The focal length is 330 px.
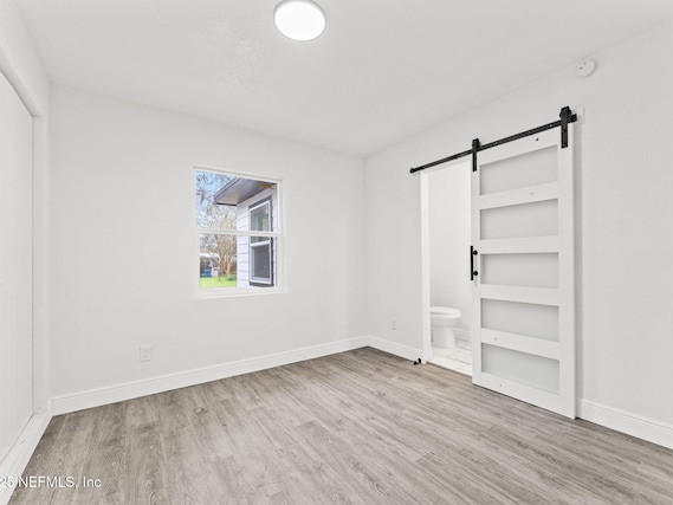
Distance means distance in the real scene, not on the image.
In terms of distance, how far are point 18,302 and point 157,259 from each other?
1015 mm

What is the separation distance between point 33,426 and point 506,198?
149 inches

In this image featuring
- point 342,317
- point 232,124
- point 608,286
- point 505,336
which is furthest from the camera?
point 342,317

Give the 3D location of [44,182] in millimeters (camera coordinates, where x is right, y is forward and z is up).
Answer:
(-2084, 2449, 499)

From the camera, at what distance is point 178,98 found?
2.90 metres

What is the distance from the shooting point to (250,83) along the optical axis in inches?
105

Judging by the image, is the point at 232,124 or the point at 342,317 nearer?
the point at 232,124

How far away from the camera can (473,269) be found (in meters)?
3.03

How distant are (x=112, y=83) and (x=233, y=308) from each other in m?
2.15

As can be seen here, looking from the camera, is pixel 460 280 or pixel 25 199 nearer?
pixel 25 199

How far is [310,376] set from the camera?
331cm

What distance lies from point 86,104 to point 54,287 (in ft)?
4.88

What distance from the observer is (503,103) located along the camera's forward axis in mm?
2809

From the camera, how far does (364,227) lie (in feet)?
14.7

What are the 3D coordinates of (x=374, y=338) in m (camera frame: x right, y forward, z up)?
(0.50, 4.30, -1.13)

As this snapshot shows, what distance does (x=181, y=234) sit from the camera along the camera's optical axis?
3.16 metres

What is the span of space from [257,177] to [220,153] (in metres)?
0.45

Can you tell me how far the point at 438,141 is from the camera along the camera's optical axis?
136 inches

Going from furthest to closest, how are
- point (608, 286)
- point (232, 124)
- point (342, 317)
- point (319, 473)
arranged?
1. point (342, 317)
2. point (232, 124)
3. point (608, 286)
4. point (319, 473)

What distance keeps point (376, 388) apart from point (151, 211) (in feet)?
8.44

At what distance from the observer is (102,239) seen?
2804 mm

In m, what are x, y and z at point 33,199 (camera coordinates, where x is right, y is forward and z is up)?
(-2.12, 2.40, 0.37)

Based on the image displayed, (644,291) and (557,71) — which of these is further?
(557,71)
